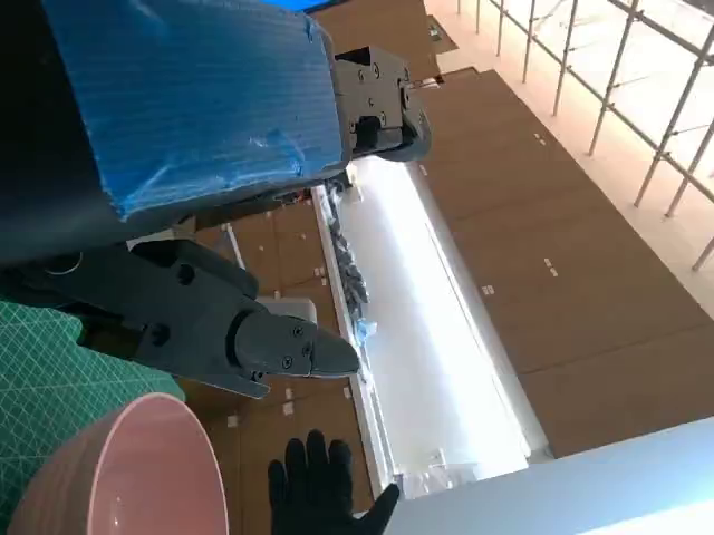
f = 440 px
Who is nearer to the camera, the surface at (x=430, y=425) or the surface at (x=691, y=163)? The surface at (x=430, y=425)
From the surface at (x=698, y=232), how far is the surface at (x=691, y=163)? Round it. 0.4 m
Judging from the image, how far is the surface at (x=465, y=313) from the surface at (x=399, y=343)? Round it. 0.4 m
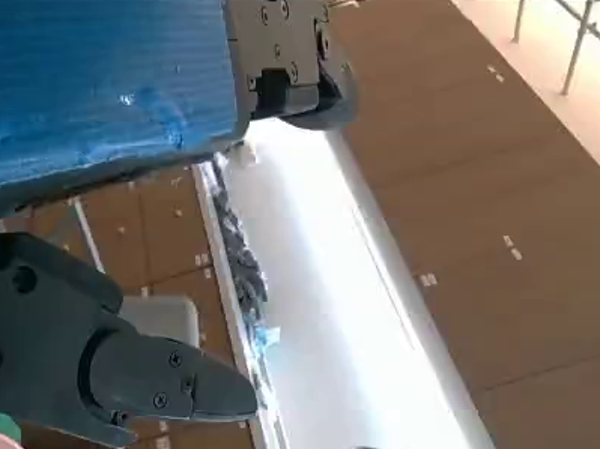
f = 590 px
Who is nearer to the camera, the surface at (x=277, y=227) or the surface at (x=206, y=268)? The surface at (x=206, y=268)
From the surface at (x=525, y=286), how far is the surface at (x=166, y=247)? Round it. 1.4 m
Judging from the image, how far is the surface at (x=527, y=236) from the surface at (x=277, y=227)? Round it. 1.1 m
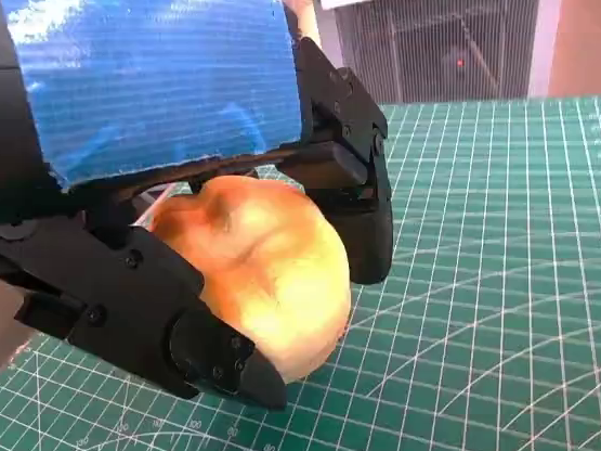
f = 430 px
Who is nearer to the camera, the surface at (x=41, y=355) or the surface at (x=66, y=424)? The surface at (x=66, y=424)
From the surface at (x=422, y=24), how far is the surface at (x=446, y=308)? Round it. 1.2 m
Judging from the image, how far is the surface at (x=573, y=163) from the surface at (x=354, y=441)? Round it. 0.2 m
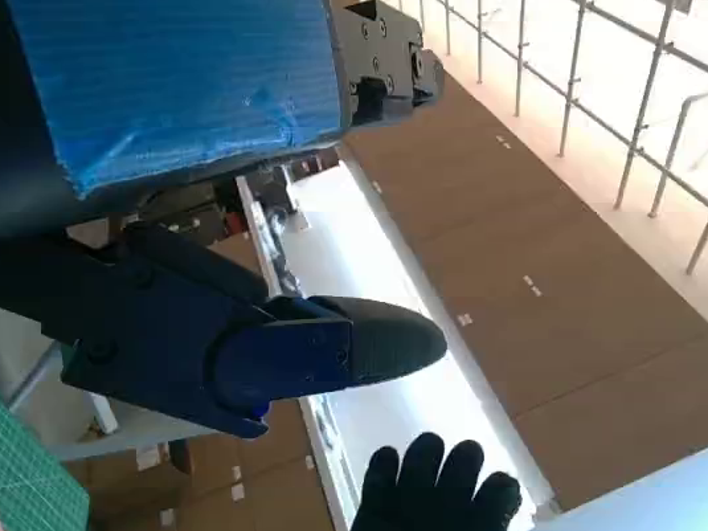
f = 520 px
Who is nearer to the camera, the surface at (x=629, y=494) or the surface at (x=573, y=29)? The surface at (x=629, y=494)
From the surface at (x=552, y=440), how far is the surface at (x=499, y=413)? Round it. 0.2 m
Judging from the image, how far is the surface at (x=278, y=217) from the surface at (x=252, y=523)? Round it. 2.0 m
